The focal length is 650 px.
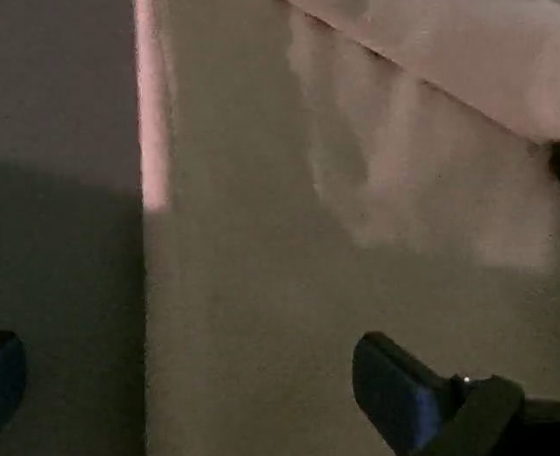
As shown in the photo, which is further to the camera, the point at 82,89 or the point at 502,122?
the point at 502,122

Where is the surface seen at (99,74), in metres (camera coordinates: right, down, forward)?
(-0.058, -0.049, 0.201)

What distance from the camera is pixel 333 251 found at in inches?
7.88

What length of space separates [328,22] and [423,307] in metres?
0.109

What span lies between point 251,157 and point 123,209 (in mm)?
43

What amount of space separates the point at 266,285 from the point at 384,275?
39mm

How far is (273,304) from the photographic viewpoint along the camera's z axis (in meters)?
0.190

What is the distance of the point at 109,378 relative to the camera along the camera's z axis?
17.1 cm

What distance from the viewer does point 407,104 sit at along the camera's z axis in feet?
0.790

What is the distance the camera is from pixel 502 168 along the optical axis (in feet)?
0.821

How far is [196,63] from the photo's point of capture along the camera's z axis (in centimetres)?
20.8

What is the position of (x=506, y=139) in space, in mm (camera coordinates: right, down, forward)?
(94, -35, 257)

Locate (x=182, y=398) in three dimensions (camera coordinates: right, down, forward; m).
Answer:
(-0.026, 0.047, 0.174)

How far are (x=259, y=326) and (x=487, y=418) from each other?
0.102 m

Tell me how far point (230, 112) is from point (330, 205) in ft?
0.144

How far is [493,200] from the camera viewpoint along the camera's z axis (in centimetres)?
24.2

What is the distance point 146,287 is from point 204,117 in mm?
57

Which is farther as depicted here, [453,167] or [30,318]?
[453,167]

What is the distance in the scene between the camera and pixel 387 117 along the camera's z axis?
234 mm

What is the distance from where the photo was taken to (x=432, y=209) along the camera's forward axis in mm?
225
